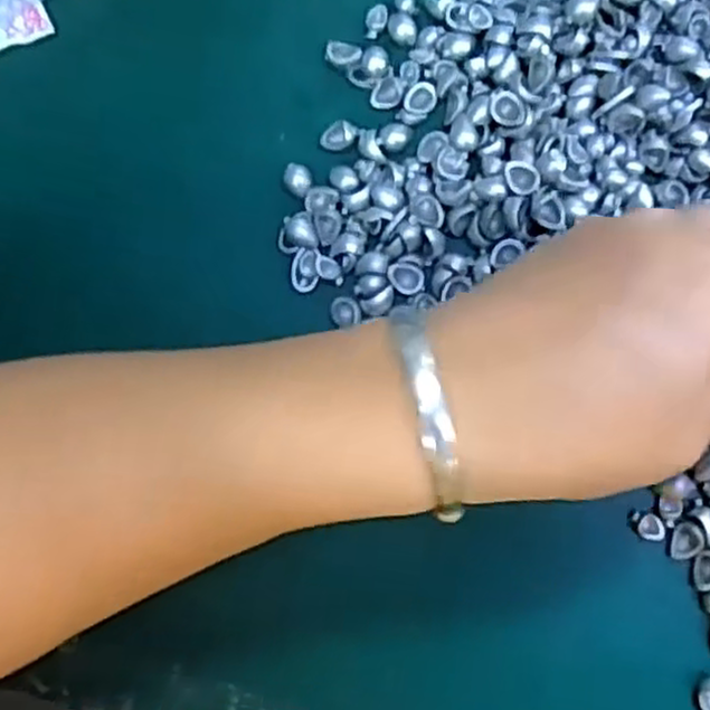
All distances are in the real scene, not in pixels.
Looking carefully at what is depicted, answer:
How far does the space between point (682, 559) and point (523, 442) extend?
0.11 m

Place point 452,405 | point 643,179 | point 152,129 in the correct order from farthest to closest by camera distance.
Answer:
point 152,129
point 643,179
point 452,405

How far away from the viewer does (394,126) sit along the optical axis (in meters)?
0.28

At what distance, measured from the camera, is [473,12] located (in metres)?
0.28

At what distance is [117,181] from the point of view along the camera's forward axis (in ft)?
0.98

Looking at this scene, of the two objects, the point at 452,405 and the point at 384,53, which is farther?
the point at 384,53

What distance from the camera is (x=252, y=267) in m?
0.29

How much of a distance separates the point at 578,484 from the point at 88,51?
0.773ft

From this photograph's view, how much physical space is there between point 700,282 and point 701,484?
99mm

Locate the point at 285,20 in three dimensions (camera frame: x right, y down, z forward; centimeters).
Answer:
(-2.4, -12.0, 29.4)

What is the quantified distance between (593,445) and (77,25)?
0.24 meters

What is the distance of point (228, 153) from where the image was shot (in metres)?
0.29

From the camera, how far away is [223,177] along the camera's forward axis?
29.3cm

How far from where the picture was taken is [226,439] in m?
0.20

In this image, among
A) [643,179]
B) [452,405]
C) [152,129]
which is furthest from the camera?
[152,129]

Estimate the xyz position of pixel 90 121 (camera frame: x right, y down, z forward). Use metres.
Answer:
(-0.093, -0.084, 0.303)

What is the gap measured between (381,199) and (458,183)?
27mm

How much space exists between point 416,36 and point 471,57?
0.071 ft

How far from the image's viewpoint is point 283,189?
11.30 inches

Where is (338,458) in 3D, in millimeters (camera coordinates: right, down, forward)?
(-3, 24, 196)

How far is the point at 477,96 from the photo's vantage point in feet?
0.91

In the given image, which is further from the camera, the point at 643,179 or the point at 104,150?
the point at 104,150
